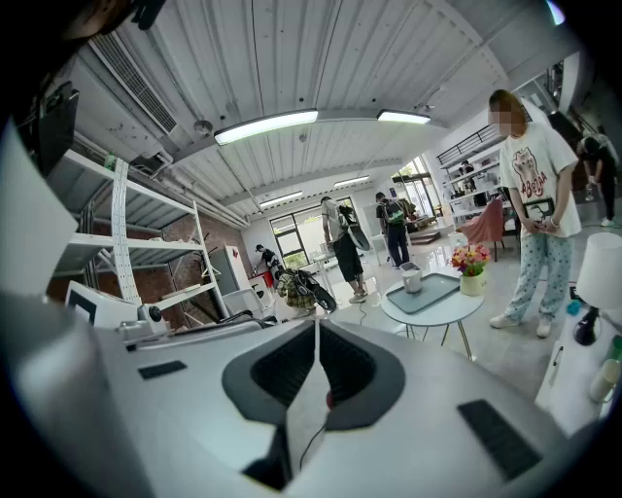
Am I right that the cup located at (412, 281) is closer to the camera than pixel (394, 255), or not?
Yes.
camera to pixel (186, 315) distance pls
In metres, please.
Looks like 1.344 metres.
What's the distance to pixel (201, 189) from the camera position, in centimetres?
That's 238.4 centimetres.
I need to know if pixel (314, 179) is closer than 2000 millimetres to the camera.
No.
